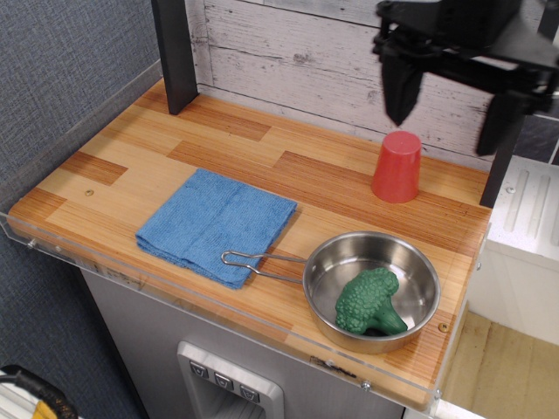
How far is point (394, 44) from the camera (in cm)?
28.8
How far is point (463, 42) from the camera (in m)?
0.26
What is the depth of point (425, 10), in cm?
27.9
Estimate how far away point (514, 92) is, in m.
0.26
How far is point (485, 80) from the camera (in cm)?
27.4
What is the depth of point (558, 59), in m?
0.25
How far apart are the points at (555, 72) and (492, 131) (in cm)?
4.3
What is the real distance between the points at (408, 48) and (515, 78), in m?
0.06
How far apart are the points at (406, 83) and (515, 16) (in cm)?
6.4
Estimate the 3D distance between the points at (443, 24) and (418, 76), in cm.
6.0
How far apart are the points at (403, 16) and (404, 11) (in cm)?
0.4
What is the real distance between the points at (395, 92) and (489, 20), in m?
0.07
